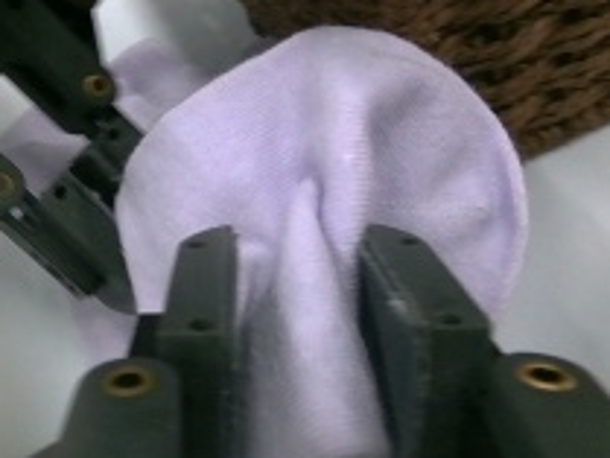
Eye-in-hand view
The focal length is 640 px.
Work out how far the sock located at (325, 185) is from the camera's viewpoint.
9.8 cm
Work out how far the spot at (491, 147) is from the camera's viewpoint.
10.3 cm
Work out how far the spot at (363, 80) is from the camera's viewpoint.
9.8 cm
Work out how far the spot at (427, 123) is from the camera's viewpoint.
10.2 cm
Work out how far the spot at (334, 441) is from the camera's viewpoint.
7.5 cm
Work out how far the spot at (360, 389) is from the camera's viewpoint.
8.0 cm
